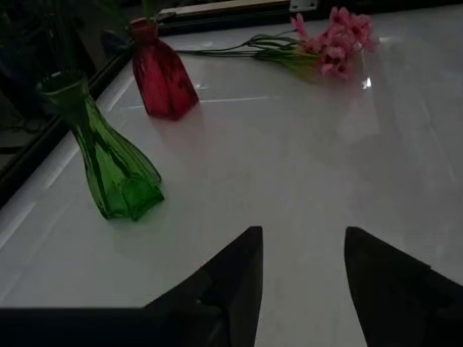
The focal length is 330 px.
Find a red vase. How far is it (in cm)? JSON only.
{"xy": [169, 97], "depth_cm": 39.8}
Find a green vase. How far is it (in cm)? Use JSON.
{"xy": [124, 179], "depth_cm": 28.9}
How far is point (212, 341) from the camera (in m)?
0.049
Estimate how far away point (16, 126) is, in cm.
217.2
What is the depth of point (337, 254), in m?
0.254
